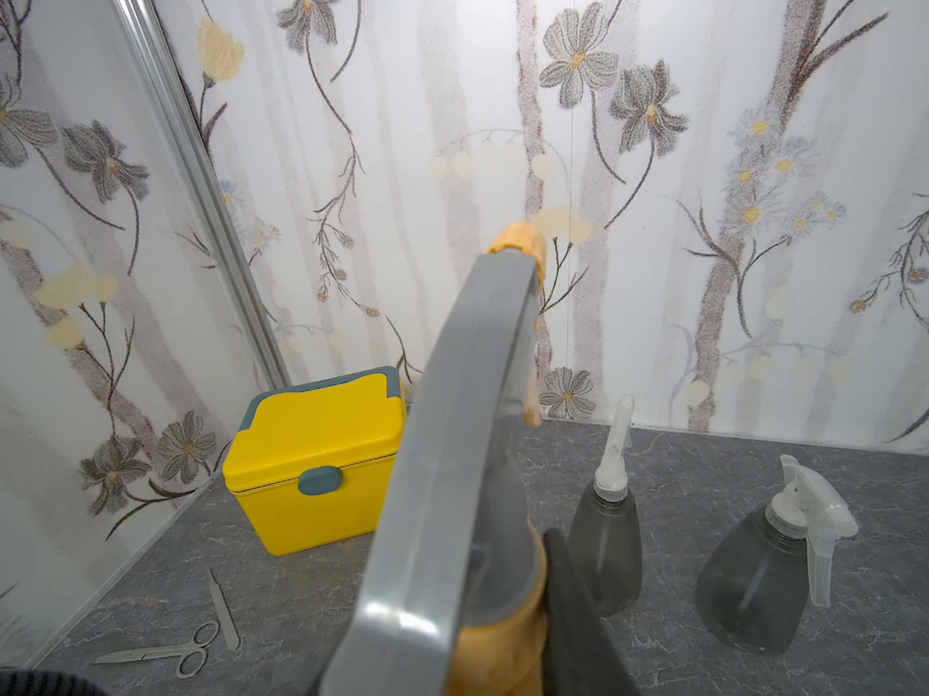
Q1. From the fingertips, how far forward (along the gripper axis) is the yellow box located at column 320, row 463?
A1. 28.9 cm.

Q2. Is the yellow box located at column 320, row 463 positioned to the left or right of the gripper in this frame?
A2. Left.

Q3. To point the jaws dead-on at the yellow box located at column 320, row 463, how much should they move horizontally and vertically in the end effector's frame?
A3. Left: 17.8 cm, then down: 24.2 cm.

